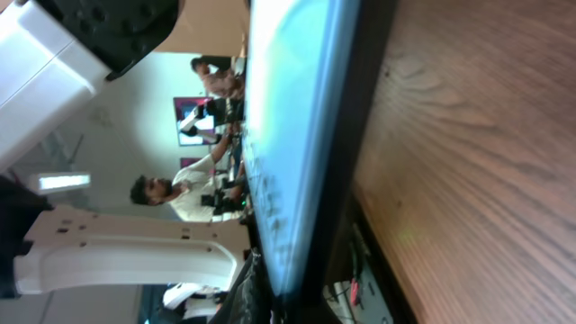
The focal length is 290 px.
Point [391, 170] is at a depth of 329 mm.
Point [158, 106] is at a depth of 3454 mm.
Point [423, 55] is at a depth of 275 mm.
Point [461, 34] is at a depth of 232 mm.
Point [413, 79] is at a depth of 288 mm.
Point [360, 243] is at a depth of 362 mm.
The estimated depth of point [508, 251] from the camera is 201 mm.
